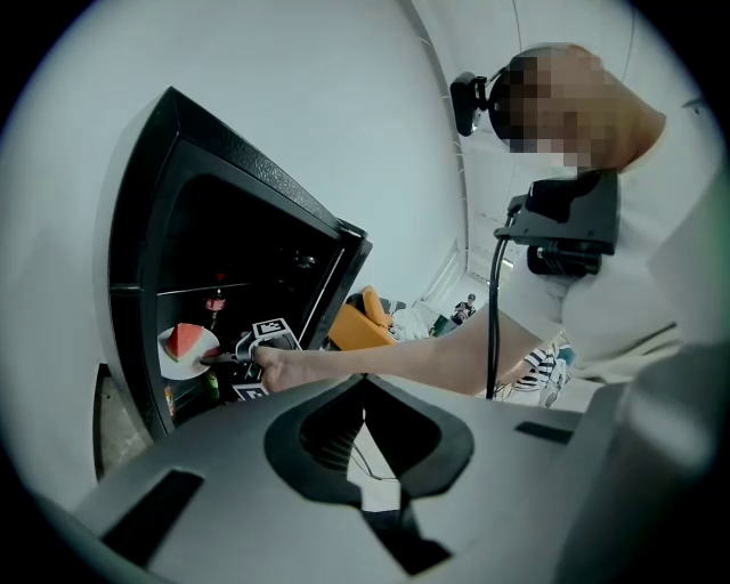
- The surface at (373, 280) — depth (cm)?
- About 183.3cm.
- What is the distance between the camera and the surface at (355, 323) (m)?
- About 1.613m from the camera.
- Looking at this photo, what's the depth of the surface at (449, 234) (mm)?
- Estimated at 2850mm.
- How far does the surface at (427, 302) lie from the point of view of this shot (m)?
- 3.541m from the camera.
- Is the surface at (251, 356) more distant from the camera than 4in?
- Yes
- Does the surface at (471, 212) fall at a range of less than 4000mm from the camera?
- Yes
